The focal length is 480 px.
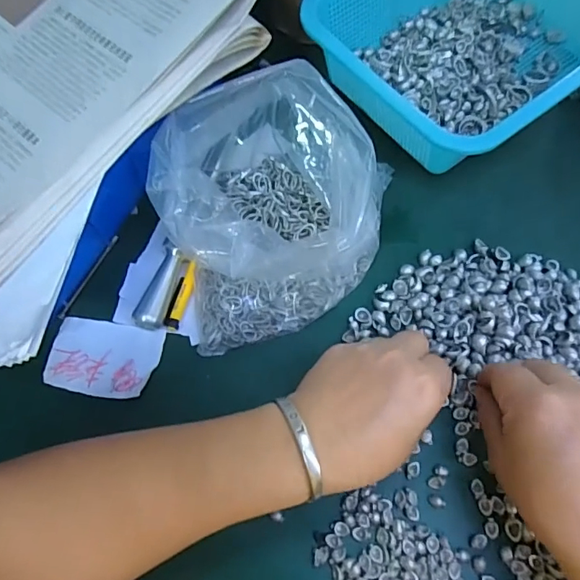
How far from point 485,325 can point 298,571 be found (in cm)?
20.1

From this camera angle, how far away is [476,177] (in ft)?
1.304

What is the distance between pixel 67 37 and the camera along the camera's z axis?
301mm

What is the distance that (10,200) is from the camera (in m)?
0.268

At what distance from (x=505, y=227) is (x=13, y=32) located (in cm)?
37.7

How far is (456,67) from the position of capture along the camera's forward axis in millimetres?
426

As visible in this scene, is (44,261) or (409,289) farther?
(409,289)

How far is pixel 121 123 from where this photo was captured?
0.281 metres

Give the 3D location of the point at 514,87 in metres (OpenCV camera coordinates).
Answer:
(0.199, -0.179, 0.422)

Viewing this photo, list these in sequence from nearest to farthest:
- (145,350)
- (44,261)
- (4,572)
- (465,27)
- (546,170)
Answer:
1. (4,572)
2. (44,261)
3. (145,350)
4. (546,170)
5. (465,27)

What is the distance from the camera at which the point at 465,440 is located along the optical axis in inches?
12.41

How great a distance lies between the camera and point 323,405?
25.3 cm

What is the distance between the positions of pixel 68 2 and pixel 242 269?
211mm

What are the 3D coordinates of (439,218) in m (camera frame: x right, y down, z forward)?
(0.119, -0.057, 0.382)

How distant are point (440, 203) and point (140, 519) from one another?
30.9 cm

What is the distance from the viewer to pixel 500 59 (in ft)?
1.418

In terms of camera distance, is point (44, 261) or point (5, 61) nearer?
point (44, 261)

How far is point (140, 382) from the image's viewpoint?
1.078 ft

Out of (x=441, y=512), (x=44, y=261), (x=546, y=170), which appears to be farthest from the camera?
(x=546, y=170)

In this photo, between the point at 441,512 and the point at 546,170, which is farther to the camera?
the point at 546,170

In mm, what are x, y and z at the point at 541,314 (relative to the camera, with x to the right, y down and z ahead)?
(177, 17, 335)

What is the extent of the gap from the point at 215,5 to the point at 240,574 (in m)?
0.346

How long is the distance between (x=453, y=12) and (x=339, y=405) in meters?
0.403
